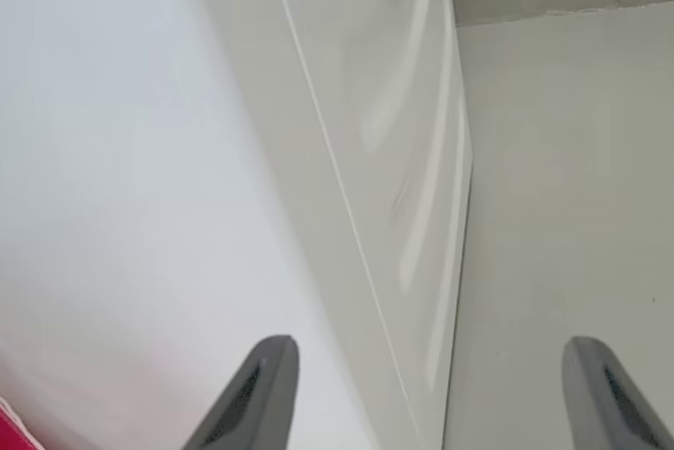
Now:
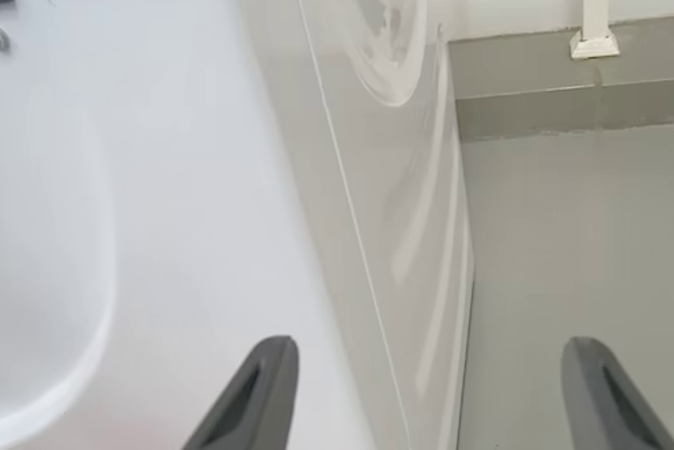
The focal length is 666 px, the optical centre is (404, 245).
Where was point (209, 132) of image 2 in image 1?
out of view
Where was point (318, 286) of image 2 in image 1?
[245, 143]
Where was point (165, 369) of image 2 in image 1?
[64, 265]
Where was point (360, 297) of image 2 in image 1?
[315, 167]
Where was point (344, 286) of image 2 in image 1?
[288, 148]
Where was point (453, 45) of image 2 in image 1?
out of view
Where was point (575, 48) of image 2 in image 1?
out of view
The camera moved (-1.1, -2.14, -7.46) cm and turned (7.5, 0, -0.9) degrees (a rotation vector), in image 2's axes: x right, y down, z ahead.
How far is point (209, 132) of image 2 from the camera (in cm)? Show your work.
Match in image 1: out of view, so can't triangulate
Estimated depth ≈ 23.3 cm
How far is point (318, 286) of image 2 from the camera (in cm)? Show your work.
Match in image 1: (245, 143)
Lens distortion: small
Corrected for the turn = (245, 143) rotated by (-7.5, 0, 0.9) degrees = (248, 229)
Shift in x = 248 - 318 = -70 px
Pixels from centre = 248 - 404 = -156 px
Depth = (focal length × move right - pixels from centre × move ahead) / shift = (666 × (-1.1) - (-156) × (-7.46)) / (-70) = (-732.6 - 1163.76) / (-70) = -1896.36 / (-70) = 27.1 cm
